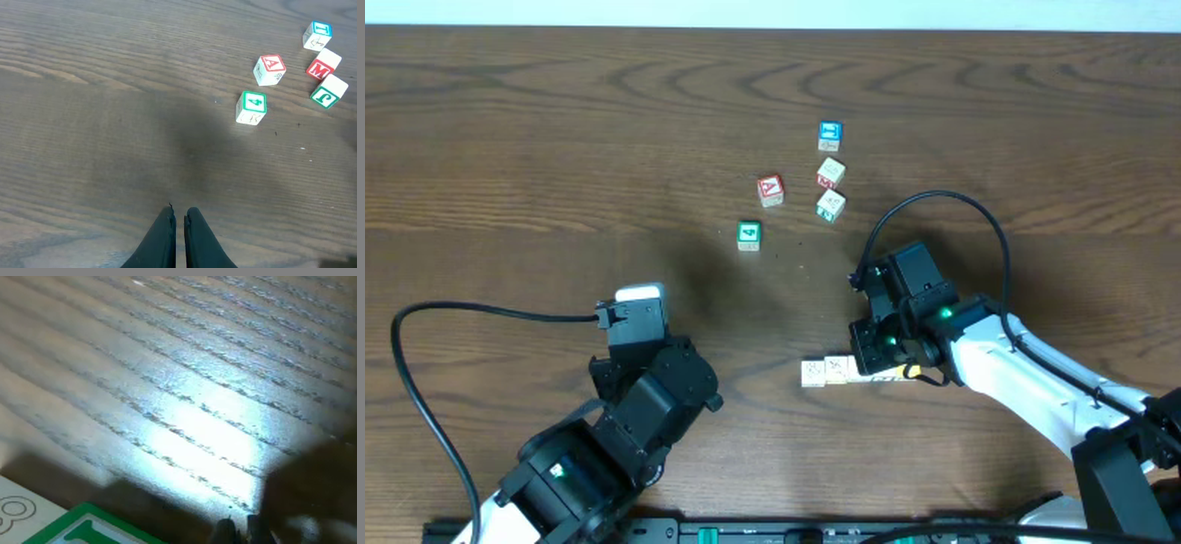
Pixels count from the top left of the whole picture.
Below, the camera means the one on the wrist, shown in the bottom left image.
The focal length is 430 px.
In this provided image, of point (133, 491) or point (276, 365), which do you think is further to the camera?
point (133, 491)

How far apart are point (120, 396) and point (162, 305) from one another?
26mm

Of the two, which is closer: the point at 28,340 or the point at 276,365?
the point at 276,365

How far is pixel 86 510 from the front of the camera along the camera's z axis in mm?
124

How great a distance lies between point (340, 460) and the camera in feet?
0.313

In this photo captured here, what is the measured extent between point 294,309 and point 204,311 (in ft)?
0.070

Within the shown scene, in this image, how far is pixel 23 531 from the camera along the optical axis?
0.117 m

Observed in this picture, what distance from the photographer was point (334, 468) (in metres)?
0.096

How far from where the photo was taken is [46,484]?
132 millimetres

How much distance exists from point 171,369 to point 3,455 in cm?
6.2

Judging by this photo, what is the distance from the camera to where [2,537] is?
114 mm

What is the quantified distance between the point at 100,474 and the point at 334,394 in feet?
0.220

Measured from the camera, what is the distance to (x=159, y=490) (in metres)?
0.117

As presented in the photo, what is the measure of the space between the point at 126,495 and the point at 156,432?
0.021 meters

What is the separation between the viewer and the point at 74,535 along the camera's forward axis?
0.377 feet

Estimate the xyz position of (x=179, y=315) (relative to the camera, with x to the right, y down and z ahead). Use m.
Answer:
(0.000, -0.023, 0.104)

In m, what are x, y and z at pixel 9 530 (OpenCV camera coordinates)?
(-0.042, 0.030, 0.117)

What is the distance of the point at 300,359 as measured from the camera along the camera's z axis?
94 mm

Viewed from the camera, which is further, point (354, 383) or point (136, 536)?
point (136, 536)

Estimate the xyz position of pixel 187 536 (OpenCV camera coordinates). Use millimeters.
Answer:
(3, 33, 116)

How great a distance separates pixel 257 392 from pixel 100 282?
0.048 metres
